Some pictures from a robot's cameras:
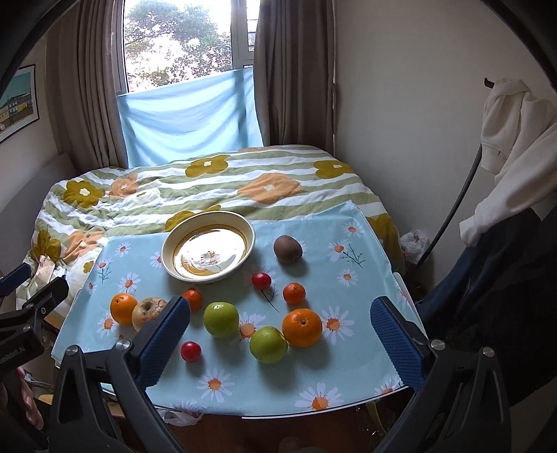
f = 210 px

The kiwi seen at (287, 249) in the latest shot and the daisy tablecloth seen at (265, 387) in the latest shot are 239 mm apart.
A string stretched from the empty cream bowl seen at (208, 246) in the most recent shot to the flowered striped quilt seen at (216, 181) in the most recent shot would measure 684 mm.
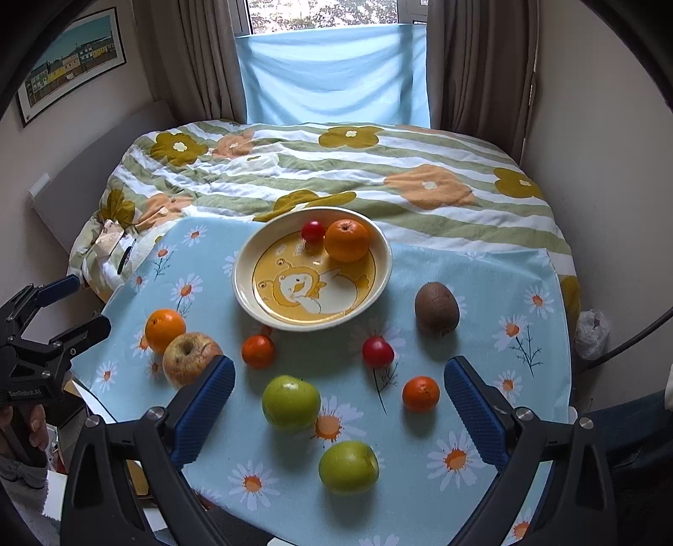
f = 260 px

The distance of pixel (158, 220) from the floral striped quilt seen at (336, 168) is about 694 mm.
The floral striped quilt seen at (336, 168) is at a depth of 843 mm.
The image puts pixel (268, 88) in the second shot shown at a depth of 1197 mm.
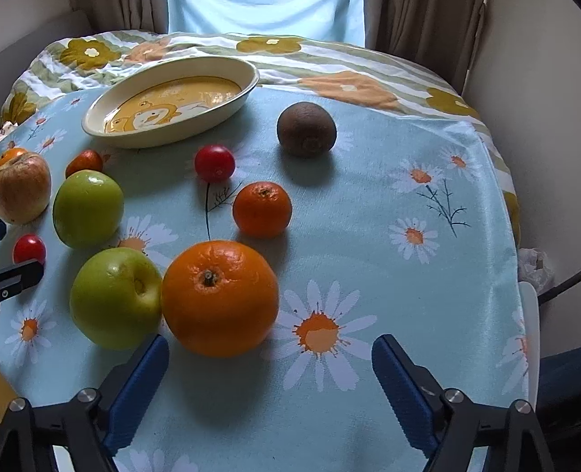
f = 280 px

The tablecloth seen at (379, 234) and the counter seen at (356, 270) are 35 mm apart.
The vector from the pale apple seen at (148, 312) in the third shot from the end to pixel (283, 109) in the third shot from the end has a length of 1493 mm.
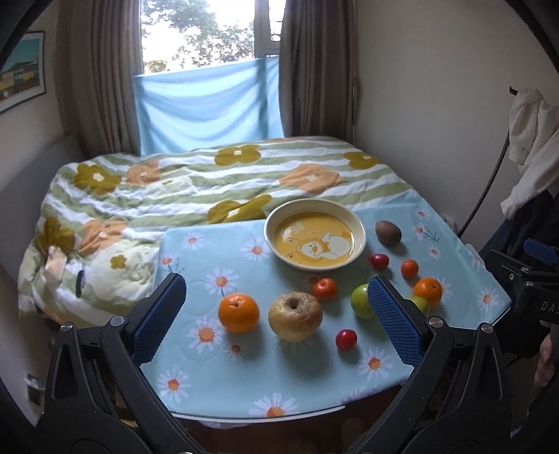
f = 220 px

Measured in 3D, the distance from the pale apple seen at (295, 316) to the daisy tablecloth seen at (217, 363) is 137 mm.
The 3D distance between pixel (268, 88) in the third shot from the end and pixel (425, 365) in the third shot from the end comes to 1686 mm.
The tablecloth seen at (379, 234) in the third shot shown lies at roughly 185 mm from the camera.
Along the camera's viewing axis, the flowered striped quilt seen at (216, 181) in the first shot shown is 1028 mm out.
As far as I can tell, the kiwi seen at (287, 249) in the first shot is 391 mm from the camera.
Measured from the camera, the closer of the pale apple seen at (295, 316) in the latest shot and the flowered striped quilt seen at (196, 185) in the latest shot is the pale apple.
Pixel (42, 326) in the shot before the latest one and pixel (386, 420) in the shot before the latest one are 227 mm apart.
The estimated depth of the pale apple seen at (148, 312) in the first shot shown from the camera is 260 mm.
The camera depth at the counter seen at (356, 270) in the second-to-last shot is 168 mm.
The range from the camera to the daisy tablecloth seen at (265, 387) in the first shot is 241 mm.
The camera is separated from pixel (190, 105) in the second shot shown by 1116 mm.
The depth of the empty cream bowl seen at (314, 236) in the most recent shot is 433 mm.
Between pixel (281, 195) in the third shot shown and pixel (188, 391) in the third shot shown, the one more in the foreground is pixel (188, 391) in the third shot shown.
